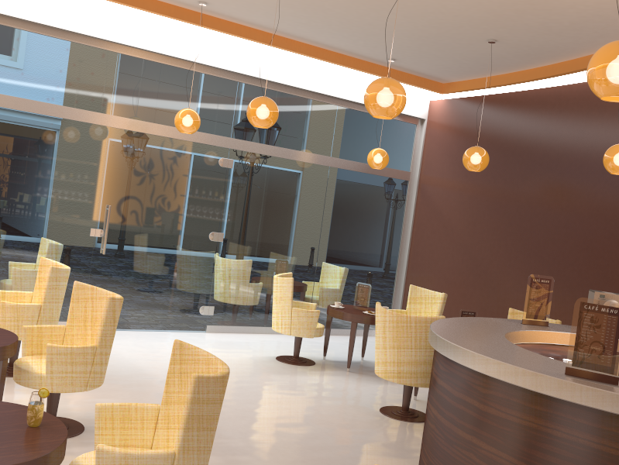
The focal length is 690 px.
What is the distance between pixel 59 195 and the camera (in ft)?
26.5

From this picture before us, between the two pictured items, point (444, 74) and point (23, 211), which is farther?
point (444, 74)

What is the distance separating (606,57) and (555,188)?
566 cm

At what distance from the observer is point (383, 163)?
9.26 m

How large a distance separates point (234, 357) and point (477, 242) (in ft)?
12.9

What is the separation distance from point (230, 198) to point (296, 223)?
1114 millimetres

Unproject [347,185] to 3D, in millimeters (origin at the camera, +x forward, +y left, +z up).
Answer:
(10288, -568, 702)

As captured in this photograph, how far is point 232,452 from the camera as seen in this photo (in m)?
4.92

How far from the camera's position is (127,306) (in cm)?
864

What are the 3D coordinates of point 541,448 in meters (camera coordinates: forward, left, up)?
(3.58, -1.20, -1.12)

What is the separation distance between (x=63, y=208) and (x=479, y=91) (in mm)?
6040

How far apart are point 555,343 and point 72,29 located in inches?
244

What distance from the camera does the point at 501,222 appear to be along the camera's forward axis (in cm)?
940

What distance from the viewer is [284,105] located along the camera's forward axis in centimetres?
959

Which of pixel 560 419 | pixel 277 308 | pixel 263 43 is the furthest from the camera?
pixel 263 43

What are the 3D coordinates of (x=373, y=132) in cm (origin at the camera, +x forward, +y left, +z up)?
(1046, -98, 152)

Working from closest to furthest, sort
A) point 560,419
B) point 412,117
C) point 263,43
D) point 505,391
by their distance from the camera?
point 560,419, point 505,391, point 263,43, point 412,117

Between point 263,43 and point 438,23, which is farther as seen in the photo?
point 263,43

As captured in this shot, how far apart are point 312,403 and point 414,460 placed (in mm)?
1448

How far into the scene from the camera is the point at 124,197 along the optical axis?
27.9ft

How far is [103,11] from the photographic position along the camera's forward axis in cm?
806

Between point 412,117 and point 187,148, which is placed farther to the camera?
point 412,117

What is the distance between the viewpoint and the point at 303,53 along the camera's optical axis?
29.7ft
